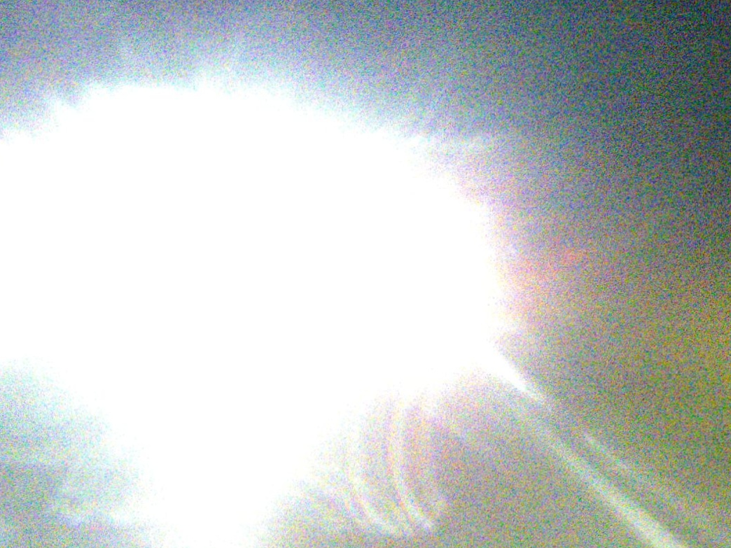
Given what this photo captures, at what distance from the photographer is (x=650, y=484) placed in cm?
1486

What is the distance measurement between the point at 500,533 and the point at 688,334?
592 inches

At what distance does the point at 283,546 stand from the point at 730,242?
24.0m

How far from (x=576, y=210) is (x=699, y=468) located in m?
47.5

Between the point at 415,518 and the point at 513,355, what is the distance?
588 inches

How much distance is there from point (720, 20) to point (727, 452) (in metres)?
34.9

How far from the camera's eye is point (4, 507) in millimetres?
12346

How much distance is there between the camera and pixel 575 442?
60.3ft

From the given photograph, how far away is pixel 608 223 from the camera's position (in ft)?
201

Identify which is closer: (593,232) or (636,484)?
(636,484)

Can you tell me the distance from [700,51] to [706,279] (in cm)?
1709

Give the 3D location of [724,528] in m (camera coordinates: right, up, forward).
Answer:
(1.90, -1.34, 12.68)

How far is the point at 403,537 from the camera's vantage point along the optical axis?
12.0 m

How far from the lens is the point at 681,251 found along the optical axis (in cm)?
3776

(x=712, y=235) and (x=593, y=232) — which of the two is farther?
(x=593, y=232)

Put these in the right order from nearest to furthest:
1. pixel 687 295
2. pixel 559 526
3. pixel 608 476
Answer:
1. pixel 559 526
2. pixel 608 476
3. pixel 687 295

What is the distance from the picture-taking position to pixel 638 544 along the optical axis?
40.0ft

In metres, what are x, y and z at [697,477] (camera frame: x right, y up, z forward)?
(1.99, -1.21, 14.36)

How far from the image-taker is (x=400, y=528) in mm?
12774

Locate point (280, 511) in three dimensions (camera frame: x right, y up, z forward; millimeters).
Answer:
(-476, -1324, 13446)

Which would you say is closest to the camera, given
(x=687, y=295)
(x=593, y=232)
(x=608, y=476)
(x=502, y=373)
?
(x=608, y=476)

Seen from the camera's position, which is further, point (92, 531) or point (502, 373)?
point (502, 373)

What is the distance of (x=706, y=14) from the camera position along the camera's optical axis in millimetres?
48460
